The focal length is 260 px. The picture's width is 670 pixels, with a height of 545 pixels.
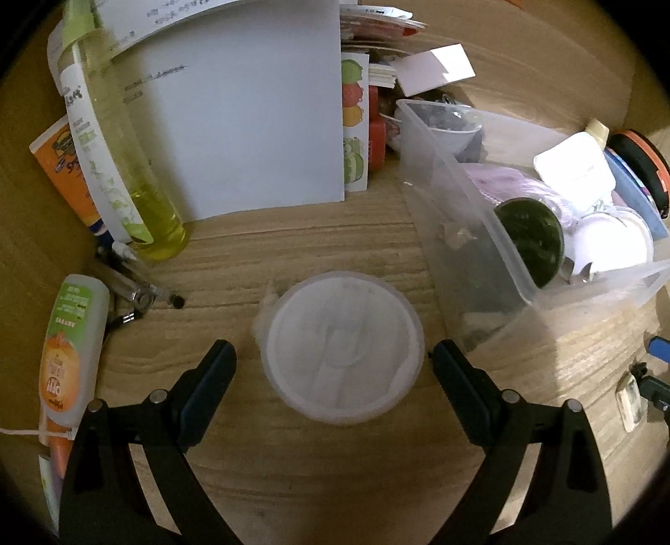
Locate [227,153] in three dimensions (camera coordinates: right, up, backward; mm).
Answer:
(-73, 79, -150)

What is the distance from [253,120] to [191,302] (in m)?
0.118

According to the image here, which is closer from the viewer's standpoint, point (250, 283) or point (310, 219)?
point (250, 283)

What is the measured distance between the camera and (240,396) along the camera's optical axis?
107 millimetres

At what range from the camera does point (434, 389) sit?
0.350ft

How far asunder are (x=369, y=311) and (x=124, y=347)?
15.4 cm

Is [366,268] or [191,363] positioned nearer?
[191,363]

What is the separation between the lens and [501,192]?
14.7 cm

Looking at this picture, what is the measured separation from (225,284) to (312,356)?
8.4 centimetres

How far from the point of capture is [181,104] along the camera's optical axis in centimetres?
11.6

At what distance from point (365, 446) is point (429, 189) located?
0.432ft

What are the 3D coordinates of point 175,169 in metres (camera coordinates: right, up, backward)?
(-0.115, 0.073, -0.150)

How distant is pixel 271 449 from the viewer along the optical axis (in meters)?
0.092

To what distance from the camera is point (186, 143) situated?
138 millimetres

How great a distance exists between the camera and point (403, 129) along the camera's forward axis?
0.149 metres

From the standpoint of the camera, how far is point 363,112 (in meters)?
0.149

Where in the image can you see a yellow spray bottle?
(122, 155)

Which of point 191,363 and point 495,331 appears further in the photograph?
point 191,363

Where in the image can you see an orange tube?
(63, 167)

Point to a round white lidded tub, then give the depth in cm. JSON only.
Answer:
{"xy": [341, 346], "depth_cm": 9.4}

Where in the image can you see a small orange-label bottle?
(71, 348)
